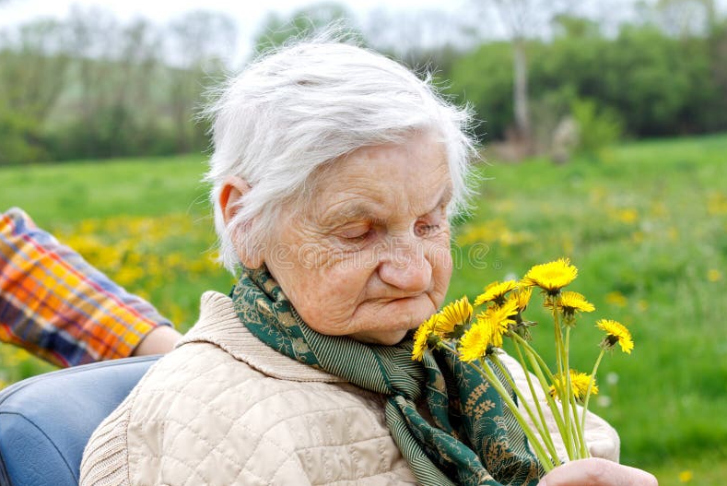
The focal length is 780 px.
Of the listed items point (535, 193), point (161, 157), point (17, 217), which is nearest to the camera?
point (17, 217)

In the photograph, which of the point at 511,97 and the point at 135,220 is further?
the point at 511,97

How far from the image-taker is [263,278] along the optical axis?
5.23ft

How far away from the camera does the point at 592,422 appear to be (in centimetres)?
181

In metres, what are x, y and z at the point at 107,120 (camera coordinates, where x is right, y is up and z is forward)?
(-6.08, 2.91, 18.51)

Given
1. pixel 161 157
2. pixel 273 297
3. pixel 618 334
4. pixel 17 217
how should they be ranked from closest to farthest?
pixel 618 334 → pixel 273 297 → pixel 17 217 → pixel 161 157

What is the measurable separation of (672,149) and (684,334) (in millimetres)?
11191

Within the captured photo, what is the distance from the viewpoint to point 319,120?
143 centimetres

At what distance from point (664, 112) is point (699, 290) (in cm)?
1669

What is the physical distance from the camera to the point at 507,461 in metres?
1.53

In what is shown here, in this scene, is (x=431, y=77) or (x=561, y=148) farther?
(x=561, y=148)

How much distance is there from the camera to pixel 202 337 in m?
1.57

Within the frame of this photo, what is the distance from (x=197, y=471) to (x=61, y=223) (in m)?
7.79

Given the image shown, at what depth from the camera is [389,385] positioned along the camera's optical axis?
1.53m

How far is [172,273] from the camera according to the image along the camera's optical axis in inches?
235

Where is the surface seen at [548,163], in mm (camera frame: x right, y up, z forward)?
(3356, 1436, 14142)

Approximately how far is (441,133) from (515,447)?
639 millimetres

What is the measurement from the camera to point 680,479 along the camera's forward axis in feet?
11.1

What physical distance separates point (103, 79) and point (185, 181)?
843 cm

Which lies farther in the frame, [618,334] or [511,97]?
[511,97]

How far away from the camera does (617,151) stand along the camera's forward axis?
15.0 m

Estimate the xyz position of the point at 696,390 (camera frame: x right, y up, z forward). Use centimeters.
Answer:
(170, -75, 399)

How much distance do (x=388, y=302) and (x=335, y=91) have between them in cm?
41
